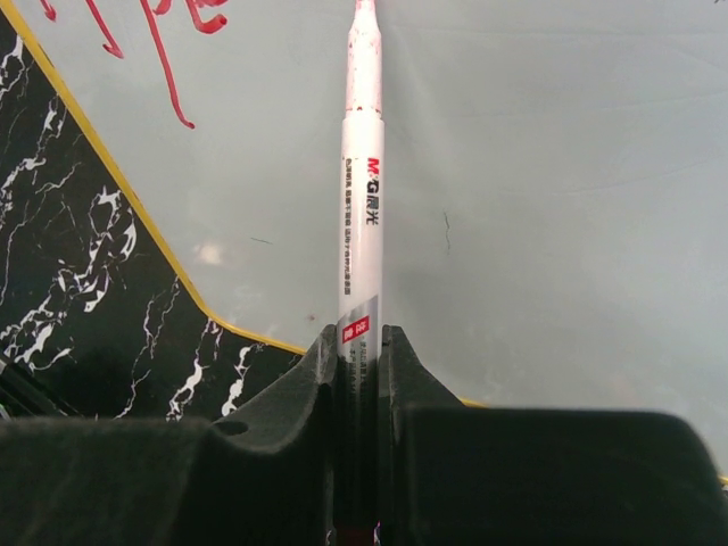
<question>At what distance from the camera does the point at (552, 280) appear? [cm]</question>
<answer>The point at (552, 280) sits about 17.4 cm away.</answer>
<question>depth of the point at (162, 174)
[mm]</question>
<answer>Maybe 214 mm.</answer>
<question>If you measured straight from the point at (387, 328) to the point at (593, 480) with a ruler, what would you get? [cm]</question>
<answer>They're about 10.4 cm apart.</answer>
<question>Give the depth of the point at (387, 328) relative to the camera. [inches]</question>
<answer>Approximately 5.3 in.</answer>
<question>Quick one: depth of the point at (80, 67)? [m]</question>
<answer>It's 0.180 m away.</answer>
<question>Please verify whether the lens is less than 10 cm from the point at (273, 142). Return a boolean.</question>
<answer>False</answer>
